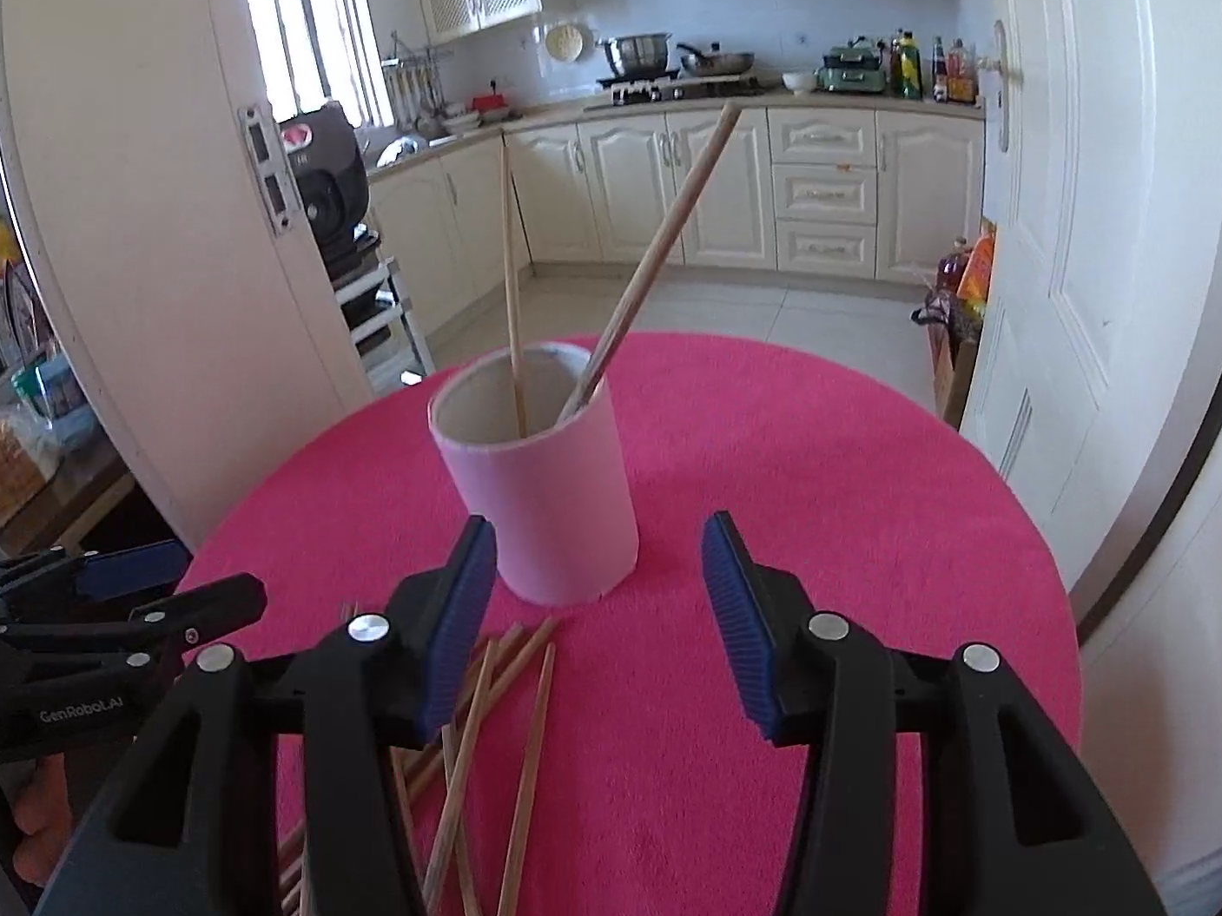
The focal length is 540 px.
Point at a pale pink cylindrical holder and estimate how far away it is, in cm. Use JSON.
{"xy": [554, 491], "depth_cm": 21.1}
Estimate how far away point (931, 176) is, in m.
1.493
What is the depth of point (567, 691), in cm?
21.3
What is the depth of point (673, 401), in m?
0.380
